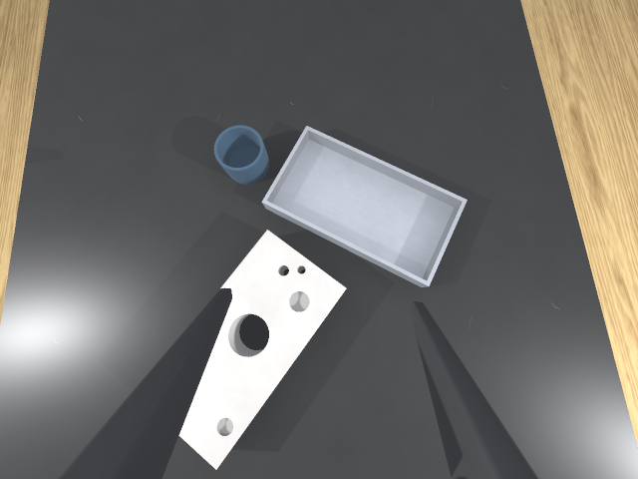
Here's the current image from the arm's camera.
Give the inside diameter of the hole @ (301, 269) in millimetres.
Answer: 9
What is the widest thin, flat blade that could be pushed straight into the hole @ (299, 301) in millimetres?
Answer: 22
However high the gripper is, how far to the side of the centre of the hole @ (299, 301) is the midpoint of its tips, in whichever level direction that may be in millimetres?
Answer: 26
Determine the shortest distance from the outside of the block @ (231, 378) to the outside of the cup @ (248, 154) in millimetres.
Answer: 78
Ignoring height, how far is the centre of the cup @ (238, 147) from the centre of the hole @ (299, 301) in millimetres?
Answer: 198
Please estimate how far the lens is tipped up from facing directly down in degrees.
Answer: 12
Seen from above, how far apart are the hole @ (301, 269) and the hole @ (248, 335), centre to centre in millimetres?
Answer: 89
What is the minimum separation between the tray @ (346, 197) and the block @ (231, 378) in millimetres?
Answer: 28
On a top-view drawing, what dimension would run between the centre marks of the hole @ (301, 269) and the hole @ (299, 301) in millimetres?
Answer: 35
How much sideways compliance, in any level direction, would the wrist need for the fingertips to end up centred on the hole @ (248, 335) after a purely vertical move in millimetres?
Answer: 87
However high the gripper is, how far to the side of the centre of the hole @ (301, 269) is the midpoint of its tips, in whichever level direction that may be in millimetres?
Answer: 40
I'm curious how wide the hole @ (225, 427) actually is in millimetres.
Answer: 17
